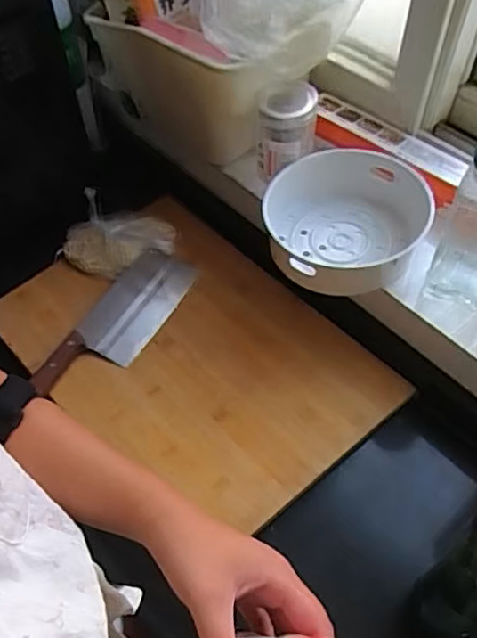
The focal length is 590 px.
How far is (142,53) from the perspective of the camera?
80.6cm

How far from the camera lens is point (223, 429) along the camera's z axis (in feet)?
2.319

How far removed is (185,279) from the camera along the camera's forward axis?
0.856 m

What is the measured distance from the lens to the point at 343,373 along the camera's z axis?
2.470ft

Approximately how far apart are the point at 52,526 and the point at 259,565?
13.4cm

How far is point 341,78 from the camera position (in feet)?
2.794

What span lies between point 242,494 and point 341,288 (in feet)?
0.865

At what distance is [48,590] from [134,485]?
0.098 m

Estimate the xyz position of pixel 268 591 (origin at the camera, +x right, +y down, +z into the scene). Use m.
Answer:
(0.019, 0.173, 0.358)

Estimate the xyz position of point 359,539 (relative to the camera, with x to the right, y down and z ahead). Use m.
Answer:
(0.138, 0.254, 0.664)

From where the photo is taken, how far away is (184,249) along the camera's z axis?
0.874 m

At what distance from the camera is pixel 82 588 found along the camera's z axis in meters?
0.315

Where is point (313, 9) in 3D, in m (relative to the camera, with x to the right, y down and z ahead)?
(0.078, -0.330, 0.697)

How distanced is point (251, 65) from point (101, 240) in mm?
314

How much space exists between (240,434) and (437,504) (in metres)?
0.235

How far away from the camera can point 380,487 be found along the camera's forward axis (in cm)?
70.1

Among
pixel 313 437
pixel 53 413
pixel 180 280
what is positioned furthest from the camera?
pixel 180 280

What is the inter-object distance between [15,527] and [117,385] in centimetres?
44.0

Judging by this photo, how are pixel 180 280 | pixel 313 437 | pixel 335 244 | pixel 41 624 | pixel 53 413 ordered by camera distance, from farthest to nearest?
pixel 180 280 > pixel 335 244 > pixel 313 437 > pixel 53 413 > pixel 41 624

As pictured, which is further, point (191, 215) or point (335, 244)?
point (191, 215)

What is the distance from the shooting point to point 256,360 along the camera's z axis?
2.504ft

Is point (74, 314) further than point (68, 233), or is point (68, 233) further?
point (68, 233)

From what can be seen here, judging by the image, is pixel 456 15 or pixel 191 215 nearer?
pixel 456 15
